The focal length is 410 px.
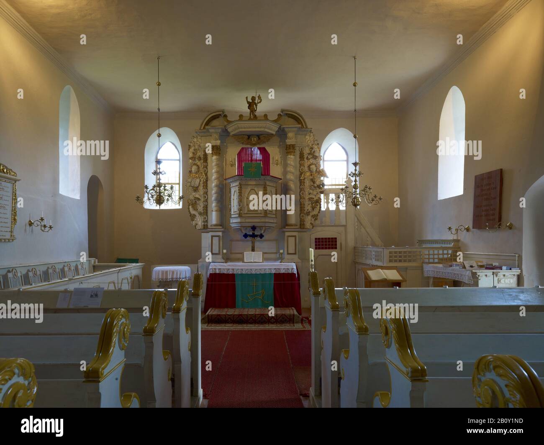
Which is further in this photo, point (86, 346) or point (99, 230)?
point (99, 230)

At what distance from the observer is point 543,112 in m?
6.08

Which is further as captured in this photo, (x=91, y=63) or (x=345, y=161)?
(x=345, y=161)

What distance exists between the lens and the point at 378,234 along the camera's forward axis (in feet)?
41.2

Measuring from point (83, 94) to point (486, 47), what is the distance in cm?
898

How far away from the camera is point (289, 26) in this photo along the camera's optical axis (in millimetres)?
7691

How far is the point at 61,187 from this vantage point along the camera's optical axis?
8922 mm

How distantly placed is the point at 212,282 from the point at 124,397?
643 centimetres

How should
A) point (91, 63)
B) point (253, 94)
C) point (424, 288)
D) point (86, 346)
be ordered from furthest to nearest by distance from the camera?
1. point (253, 94)
2. point (91, 63)
3. point (424, 288)
4. point (86, 346)

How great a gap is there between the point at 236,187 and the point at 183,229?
147 inches

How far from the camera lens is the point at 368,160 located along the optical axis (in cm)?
1262

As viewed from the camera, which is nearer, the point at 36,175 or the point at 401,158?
the point at 36,175

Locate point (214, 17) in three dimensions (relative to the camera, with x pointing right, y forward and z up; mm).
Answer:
(-1025, 7359, 3648)

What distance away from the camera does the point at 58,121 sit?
8711 millimetres

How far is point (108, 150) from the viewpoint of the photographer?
11.7 m

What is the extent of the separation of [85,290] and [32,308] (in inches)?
20.5

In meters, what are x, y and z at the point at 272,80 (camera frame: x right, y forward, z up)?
(0.02, 10.11, 3.48)

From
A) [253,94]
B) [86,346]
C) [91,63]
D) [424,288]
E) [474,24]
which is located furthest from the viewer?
[253,94]

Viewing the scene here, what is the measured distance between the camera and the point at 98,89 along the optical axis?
10.6 meters

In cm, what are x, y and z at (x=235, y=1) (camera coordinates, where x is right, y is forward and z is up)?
(-61, 689, 368)

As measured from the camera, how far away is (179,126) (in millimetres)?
12484

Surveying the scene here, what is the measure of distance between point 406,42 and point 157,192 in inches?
244

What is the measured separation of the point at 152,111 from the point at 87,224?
3909 mm
